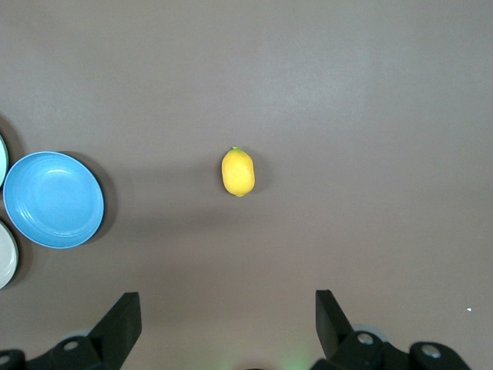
1. The lemon at x=239, y=175 — how wide is it in reality? Tell me briefly.
Looks like 2.2 inches.
2. Hey, how wide's the blue plate at x=51, y=194? Tell me briefly.
Something like 7.8 inches.
3. how long is the lemon at x=239, y=175 actually, not in the image
Tell me briefly.
Best guess, 3.6 inches.
4. What's the camera depth reading for the lemon at x=239, y=175? Tell me briefly.
The depth is 20.9 inches.
5. Report the depth value at the blue plate at x=51, y=194. Tell me briefly.
23.4 inches, roughly.
6. The lemon at x=239, y=175 and the blue plate at x=51, y=194: distance? Tell me briefly.
Just about 15.2 inches.
